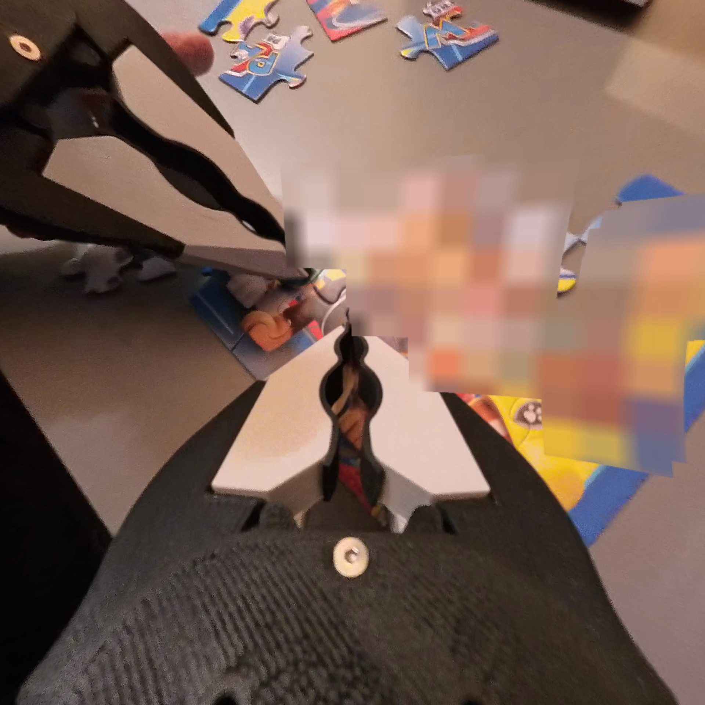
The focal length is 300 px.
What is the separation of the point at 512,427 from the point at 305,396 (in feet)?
0.339

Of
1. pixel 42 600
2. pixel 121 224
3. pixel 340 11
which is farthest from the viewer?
pixel 340 11

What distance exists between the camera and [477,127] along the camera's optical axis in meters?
0.184

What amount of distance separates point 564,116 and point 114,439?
1.039ft

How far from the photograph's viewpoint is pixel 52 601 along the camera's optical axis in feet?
0.514

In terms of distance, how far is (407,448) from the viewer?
0.073 m

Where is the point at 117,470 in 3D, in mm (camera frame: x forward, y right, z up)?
(150, -119, -60)

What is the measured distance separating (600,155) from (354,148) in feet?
0.472

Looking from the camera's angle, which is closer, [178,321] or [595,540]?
[595,540]

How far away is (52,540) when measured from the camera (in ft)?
0.524

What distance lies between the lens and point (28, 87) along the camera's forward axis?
0.286 feet

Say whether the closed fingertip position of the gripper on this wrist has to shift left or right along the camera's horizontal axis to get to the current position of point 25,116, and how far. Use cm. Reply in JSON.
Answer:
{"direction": "left", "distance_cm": 9.6}

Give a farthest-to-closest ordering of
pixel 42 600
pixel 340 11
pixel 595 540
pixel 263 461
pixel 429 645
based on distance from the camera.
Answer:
1. pixel 340 11
2. pixel 42 600
3. pixel 595 540
4. pixel 263 461
5. pixel 429 645

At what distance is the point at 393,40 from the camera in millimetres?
211

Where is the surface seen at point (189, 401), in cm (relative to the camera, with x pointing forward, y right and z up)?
(15.6, -8.6, -2.6)

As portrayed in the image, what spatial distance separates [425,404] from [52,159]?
0.444ft

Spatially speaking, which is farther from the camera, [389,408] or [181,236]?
[181,236]

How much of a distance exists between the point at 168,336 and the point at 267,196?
95 millimetres

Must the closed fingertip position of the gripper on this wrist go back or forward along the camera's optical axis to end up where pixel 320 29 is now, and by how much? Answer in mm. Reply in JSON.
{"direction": "forward", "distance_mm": 69}

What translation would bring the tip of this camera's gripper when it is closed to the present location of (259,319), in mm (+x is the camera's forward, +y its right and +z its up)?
(12, -52, 4)

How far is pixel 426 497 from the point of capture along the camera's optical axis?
6.4cm

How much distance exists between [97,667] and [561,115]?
0.929 ft

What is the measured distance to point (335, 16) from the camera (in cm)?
22.2

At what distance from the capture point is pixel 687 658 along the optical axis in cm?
11.1

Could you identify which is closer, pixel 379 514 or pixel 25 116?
pixel 25 116

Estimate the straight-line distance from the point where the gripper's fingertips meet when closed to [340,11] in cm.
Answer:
25.2

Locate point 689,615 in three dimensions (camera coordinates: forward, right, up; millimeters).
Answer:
(114, 130, -102)
